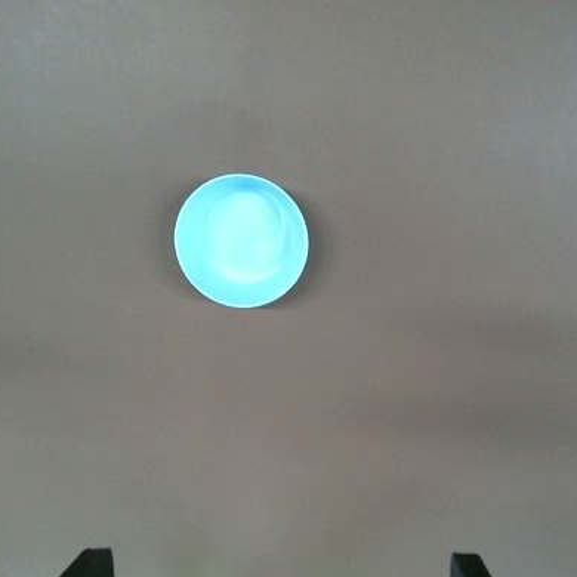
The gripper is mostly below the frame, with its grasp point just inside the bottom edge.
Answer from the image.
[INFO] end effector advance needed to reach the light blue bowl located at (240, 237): 16.2 in
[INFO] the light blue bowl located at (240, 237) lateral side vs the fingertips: left
